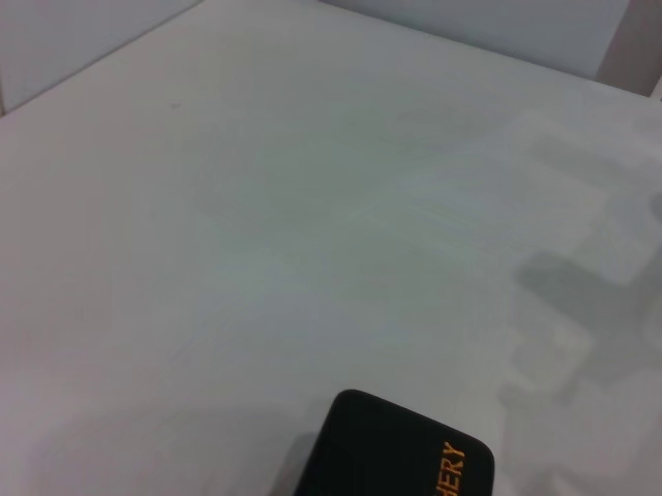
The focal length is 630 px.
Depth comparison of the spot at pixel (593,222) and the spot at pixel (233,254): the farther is the spot at pixel (593,222).
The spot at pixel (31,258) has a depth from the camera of 12.4 in.
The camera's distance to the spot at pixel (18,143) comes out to 15.2 in.
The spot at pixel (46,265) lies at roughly 12.4 in from the camera.
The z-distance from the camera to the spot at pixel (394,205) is 16.0 in.
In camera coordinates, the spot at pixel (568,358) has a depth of 12.8 in.
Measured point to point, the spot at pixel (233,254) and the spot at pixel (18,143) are 6.2 in apart.
